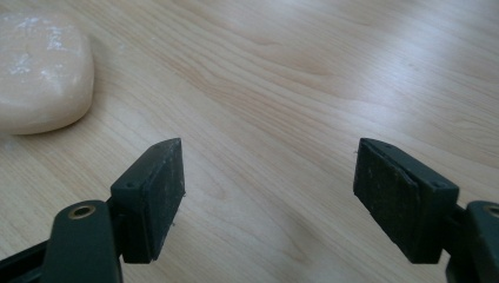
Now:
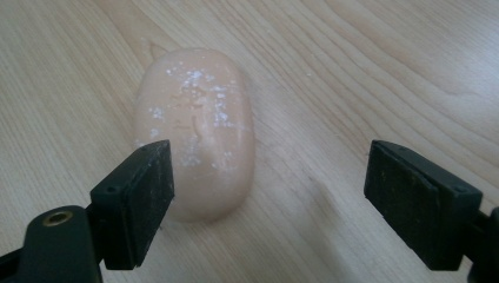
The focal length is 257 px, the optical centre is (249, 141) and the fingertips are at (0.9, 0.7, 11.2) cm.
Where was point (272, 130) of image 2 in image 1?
[119, 73]
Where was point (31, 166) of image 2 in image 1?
out of view
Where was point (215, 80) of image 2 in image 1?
[53, 23]
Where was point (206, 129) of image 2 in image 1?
[38, 50]
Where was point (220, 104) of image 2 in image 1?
[55, 37]
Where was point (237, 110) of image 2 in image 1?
[72, 42]
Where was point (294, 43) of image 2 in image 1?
[141, 21]
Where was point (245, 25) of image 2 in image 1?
[99, 11]
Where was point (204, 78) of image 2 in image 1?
[41, 22]
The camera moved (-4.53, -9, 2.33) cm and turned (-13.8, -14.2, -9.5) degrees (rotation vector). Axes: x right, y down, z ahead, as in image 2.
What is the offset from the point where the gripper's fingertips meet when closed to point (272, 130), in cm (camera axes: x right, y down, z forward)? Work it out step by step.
Match in image 1: (119, 73)
Lens distortion: small
Corrected for the turn = (119, 73) rotated by (13.8, 14.2, 9.5) degrees = (200, -6)
Shift in y = -6 - 130 = -136 px
Pixels from centre = -6 - 141 = -147 px
Depth = (focal length × move down - pixels from centre × move ahead) / shift = (257 × (-9) - (-147) × 2.33) / (-136) = (-2313 - (-342.51)) / (-136) = -1970.49 / (-136) = 14.5 cm
Right of the camera = (x - centre x) × depth / focal length = (272 - 249) × 14.5 / 257 = 1.3 cm
Down from the camera = (y - centre y) × depth / focal length = (130 - 141) × 14.5 / 257 = -0.6 cm
From the fingertips = (right, down, depth) - fingertips = (1.3, -0.6, 14.5) - (0.9, 0.7, 11.2) = (0.4, -1.3, 3.3) cm
Between the fingers? no
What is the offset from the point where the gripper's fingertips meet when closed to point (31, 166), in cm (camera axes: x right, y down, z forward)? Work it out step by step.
Match in image 1: out of view, so can't triangulate
Depth ≈ 13.8 cm
Right of the camera = (x - centre x) × depth / focal length = (31 - 249) × 13.8 / 257 = -11.7 cm
Down from the camera = (y - centre y) × depth / focal length = (166 - 141) × 13.8 / 257 = 1.3 cm
From the fingertips = (right, down, depth) - fingertips = (-11.7, 1.3, 13.8) - (0.9, 0.7, 11.2) = (-12.6, 0.6, 2.6) cm
Between the fingers? no
